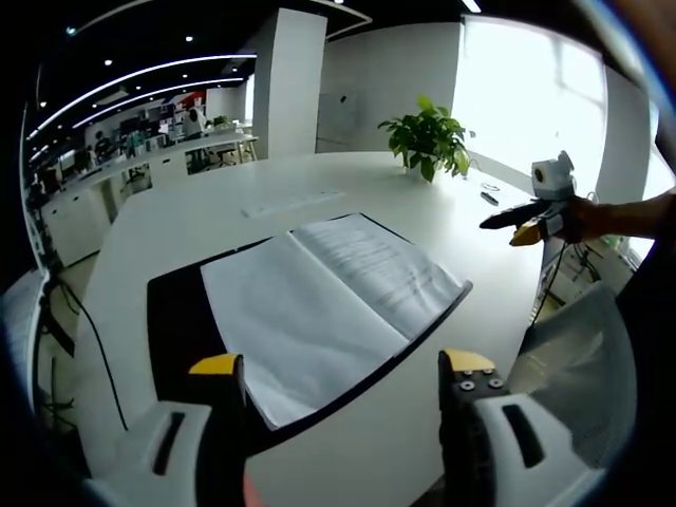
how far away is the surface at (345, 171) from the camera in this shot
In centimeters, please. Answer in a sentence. The surface at (345, 171) has a depth from the camera of 86.8cm.
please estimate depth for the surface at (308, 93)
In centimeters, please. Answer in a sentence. The distance between the lens and the surface at (308, 93) is 237.6cm.
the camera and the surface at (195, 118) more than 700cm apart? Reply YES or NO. NO
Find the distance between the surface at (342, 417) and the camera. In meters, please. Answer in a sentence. The z-distance from the camera to the surface at (342, 417) is 0.174m.
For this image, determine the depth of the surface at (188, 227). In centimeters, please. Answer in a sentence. The range from the camera to the surface at (188, 227) is 43.4cm.
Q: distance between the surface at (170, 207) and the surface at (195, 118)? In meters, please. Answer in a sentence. A string stretched from the surface at (170, 207) to the surface at (195, 118) would measure 4.146m.
